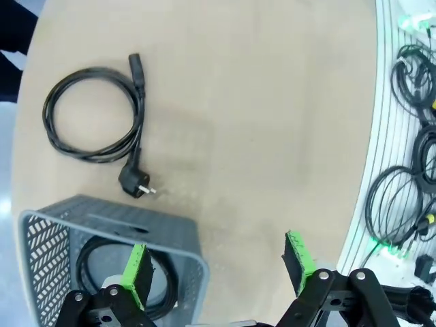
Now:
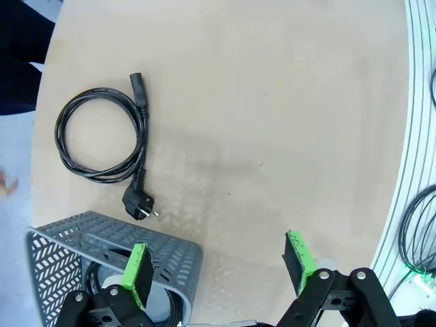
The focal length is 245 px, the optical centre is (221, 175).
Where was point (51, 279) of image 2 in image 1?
[45, 269]
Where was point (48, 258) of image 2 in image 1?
[41, 245]
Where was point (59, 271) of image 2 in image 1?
[51, 260]
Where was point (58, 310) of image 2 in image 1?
[51, 304]
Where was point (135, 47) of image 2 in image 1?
[131, 29]
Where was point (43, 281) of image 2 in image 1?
[38, 272]
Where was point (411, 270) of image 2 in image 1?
[378, 243]
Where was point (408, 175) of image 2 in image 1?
[371, 157]
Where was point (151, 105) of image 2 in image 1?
[147, 85]
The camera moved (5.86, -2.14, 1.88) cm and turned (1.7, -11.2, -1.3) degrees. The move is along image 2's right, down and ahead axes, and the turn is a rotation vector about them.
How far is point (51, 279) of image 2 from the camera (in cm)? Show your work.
Same point in image 1: (45, 269)
Lens distortion: too large to triangulate
Estimated depth ≈ 27.9 cm
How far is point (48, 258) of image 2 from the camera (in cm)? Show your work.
Same point in image 1: (41, 245)
Lens distortion: too large to triangulate
Estimated depth ≈ 27.1 cm
